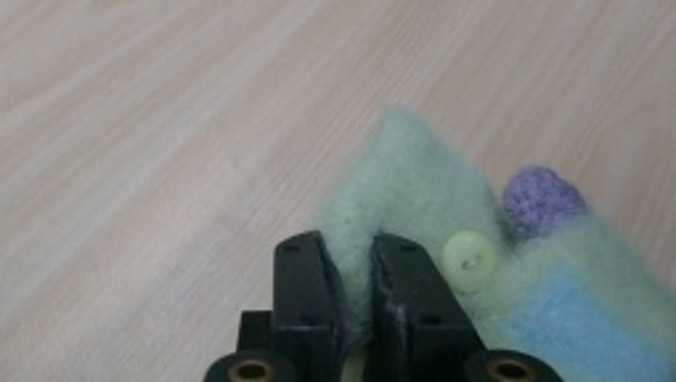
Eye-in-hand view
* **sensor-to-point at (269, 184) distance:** 185 mm
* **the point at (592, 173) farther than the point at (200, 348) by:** 58 mm
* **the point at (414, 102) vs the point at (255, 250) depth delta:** 42 mm
